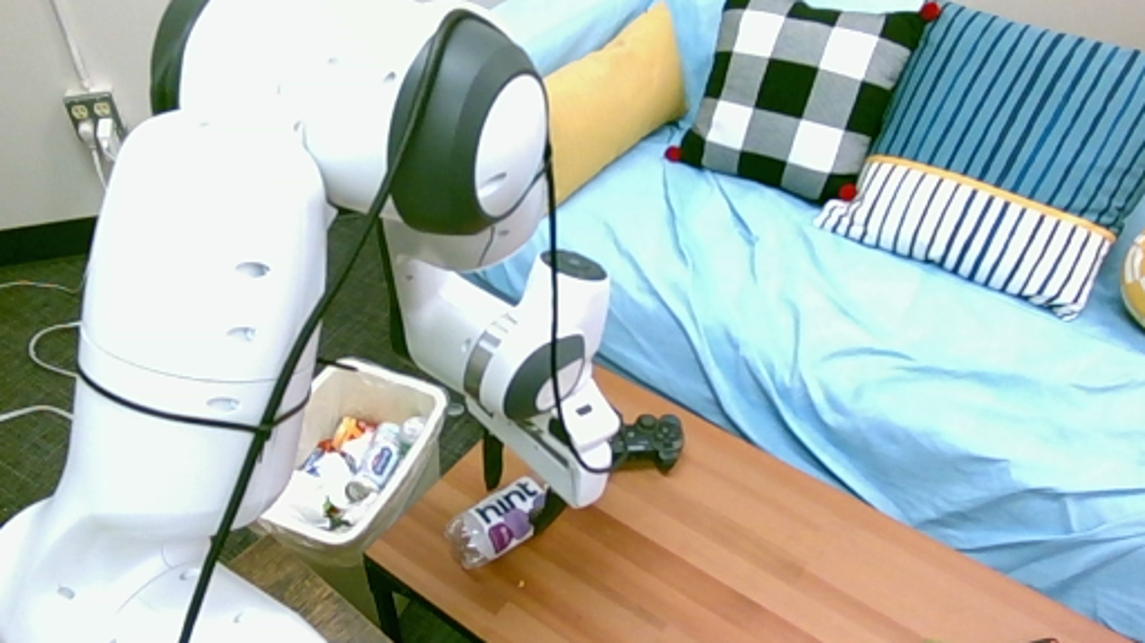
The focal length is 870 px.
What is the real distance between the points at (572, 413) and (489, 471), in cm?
20.0
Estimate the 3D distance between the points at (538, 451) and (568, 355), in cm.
18.8
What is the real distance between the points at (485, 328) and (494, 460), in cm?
28.4
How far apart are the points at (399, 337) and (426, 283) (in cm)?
8.3
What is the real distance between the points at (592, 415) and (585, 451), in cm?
3.8
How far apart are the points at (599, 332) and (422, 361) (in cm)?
18.0
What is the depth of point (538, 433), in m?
0.949
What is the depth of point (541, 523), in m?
1.007
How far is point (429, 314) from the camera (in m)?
0.806
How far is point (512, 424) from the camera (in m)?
0.979
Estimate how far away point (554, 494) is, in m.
0.969
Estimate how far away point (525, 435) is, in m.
0.965
